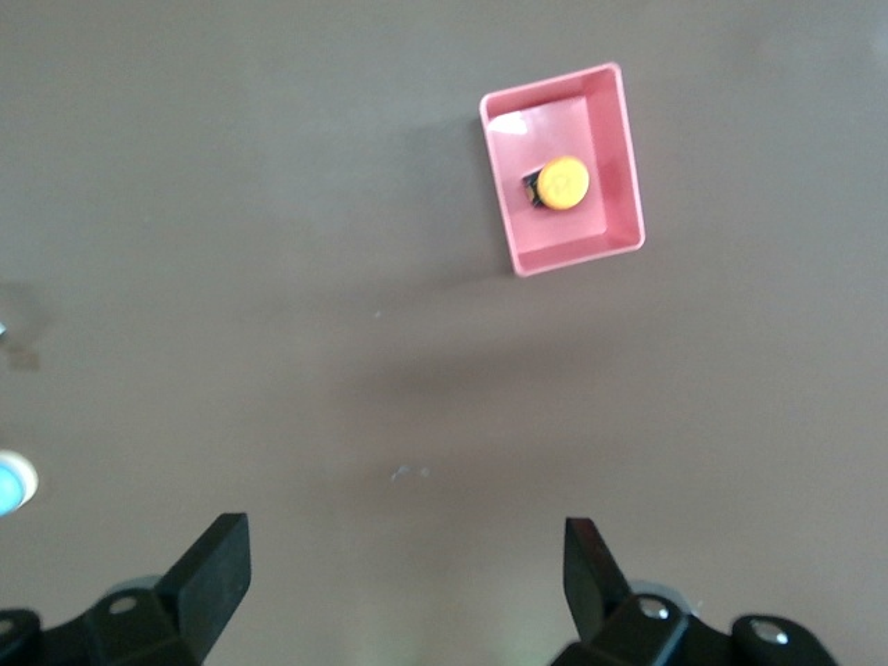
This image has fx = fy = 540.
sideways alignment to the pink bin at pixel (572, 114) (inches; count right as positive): 5
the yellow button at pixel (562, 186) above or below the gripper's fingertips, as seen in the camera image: above
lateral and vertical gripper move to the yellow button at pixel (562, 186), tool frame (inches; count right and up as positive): (4, 6)
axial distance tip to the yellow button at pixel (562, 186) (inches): 11
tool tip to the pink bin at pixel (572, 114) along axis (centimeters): 34
